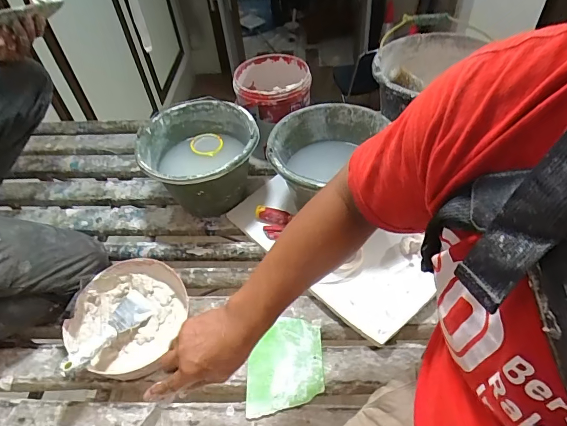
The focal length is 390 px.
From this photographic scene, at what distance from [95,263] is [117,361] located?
17.7 centimetres

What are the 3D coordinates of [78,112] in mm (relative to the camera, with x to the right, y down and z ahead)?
(-1017, -495, 1945)

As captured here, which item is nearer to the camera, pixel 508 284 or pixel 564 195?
pixel 564 195

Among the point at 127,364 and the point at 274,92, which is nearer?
the point at 127,364

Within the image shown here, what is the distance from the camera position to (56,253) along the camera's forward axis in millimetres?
672

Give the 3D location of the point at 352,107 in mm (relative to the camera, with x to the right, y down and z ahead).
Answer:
(138, -210, 786)

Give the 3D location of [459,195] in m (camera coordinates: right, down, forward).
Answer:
(0.123, -0.012, 0.275)

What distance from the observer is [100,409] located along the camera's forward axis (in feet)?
2.066

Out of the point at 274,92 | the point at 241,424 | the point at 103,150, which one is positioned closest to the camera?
the point at 241,424

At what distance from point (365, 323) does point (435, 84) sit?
0.463 meters

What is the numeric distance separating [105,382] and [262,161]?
55.6 cm

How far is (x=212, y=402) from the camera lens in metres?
0.636

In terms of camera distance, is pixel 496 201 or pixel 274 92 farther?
pixel 274 92

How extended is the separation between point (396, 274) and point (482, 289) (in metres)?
0.486

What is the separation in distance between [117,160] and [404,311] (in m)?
0.753

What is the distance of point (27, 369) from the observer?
2.231ft

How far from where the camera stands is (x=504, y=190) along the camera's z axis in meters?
0.243

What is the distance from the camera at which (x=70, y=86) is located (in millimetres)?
1899

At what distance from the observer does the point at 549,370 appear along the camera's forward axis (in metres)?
0.235

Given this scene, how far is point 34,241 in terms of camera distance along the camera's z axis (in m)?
0.656

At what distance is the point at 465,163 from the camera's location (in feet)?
0.874

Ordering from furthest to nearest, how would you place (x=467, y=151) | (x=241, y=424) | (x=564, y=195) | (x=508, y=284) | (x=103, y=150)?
(x=103, y=150) > (x=241, y=424) > (x=467, y=151) > (x=508, y=284) > (x=564, y=195)

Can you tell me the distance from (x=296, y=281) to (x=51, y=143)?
90.4 cm
